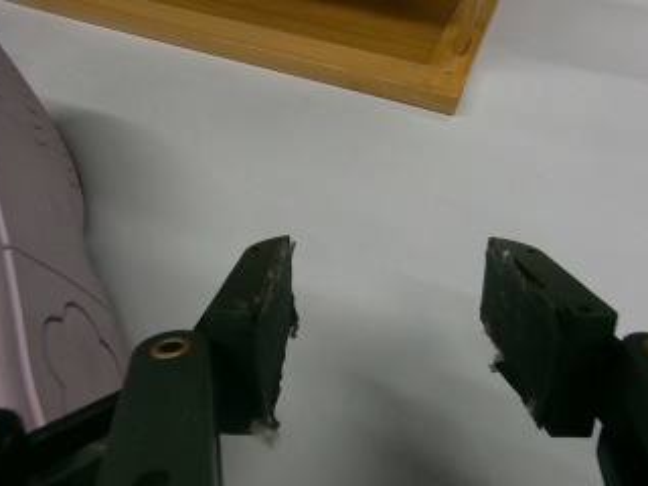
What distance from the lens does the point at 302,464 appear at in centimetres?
11.6

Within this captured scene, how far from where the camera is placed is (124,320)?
5.61 inches

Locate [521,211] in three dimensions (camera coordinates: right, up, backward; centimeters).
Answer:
(7.6, 1.2, -16.4)

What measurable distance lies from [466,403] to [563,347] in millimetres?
63

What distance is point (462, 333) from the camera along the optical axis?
13.6 centimetres

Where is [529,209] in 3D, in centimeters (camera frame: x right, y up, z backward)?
(7.9, 1.3, -16.5)

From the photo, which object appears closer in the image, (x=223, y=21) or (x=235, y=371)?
(x=235, y=371)

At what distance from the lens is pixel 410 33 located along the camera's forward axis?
0.230 m

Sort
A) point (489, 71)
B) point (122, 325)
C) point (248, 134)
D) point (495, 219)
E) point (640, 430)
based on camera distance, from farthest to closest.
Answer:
point (489, 71), point (248, 134), point (495, 219), point (122, 325), point (640, 430)

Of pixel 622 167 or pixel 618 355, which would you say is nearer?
pixel 618 355

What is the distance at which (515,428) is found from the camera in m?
0.119

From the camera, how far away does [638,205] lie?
0.165 meters

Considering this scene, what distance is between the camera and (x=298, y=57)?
0.212 m

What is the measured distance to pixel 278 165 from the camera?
182 millimetres

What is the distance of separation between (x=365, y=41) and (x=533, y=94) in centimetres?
8.8

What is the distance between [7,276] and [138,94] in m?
0.144

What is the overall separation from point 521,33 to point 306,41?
0.122 m

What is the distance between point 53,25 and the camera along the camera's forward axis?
250mm

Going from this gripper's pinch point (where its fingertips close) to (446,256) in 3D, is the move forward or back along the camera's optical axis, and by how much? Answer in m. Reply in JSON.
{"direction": "forward", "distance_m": 0.042}

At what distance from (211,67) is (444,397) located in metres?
0.188

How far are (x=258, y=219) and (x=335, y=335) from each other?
0.178 feet

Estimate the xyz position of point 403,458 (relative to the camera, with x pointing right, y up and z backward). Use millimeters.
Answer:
(21, -58, -116)

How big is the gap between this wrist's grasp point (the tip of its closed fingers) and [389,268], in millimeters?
40

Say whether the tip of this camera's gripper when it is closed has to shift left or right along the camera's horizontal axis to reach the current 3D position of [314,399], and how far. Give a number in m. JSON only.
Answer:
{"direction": "left", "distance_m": 0.018}

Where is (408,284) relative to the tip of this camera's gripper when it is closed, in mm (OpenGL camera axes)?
(13, -8, -35)

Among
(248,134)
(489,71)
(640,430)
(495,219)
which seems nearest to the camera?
(640,430)

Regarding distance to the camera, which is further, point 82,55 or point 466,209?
point 82,55
